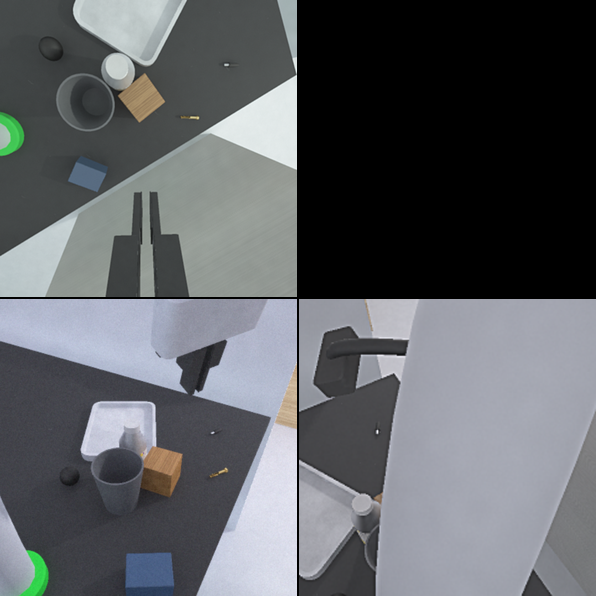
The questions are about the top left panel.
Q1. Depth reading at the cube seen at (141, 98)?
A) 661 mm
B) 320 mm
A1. B

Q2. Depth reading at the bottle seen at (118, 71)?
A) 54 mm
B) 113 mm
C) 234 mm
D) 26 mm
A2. C

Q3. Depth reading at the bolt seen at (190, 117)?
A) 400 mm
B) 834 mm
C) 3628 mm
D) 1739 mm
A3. A

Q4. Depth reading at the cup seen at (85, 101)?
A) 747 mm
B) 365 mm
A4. B

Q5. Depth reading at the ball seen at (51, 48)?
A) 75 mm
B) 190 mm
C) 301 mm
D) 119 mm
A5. C

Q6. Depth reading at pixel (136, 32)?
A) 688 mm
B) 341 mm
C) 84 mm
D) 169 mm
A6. B

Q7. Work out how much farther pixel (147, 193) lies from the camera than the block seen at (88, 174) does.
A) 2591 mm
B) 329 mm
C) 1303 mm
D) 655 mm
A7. D

